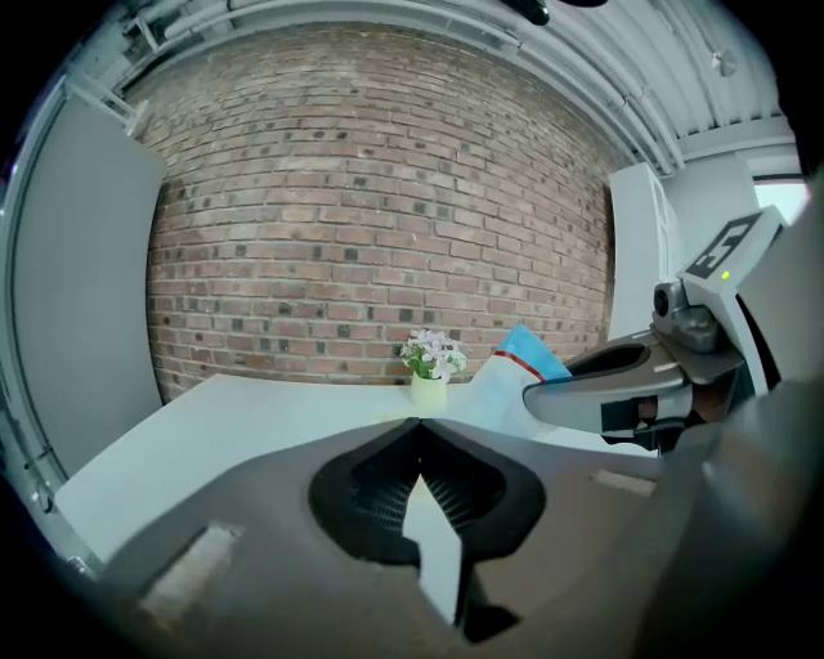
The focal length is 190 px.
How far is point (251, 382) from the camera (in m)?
0.47
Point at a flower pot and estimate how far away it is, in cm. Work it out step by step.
Position in the image: (428, 394)
Endpoints: (411, 394), (446, 394)
Size in pixels = 446 − 411 = 35 px
Physical size ≈ 9.3 cm
Distance from the camera = focal length × physical size ÷ size in pixels = 190 × 9.3 ÷ 35 = 50.5 cm
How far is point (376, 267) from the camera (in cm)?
55.5
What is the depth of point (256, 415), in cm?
35.0
